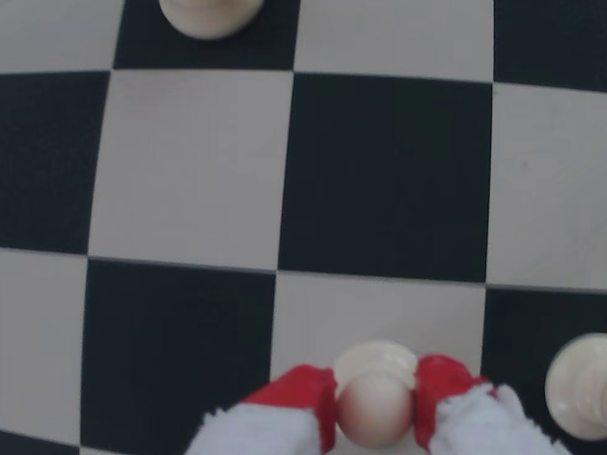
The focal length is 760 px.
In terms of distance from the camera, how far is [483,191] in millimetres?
133

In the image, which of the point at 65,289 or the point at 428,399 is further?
the point at 65,289

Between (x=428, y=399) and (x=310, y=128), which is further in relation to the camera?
(x=310, y=128)

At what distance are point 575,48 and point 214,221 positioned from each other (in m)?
0.076

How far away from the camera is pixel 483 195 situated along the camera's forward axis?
13.3 cm

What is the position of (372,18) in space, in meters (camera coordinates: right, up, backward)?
(0.013, 0.040, -0.140)

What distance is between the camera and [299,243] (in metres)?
0.136

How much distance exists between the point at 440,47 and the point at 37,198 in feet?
0.276

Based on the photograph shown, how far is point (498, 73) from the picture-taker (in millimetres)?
136

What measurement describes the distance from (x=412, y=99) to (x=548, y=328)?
49mm

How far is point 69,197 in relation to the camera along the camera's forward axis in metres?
0.143

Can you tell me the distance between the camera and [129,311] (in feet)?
0.456

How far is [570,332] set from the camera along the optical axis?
0.422ft

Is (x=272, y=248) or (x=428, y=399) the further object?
(x=272, y=248)

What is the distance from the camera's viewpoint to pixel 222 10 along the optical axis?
0.442 feet

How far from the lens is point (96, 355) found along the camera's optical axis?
0.139m

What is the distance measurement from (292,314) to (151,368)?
0.029 metres

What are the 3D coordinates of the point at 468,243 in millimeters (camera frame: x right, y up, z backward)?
(29, -3, -133)

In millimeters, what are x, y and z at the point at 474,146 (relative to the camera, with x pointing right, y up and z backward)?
(31, 15, -135)

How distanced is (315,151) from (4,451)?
0.088 meters

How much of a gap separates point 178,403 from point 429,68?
7.8cm
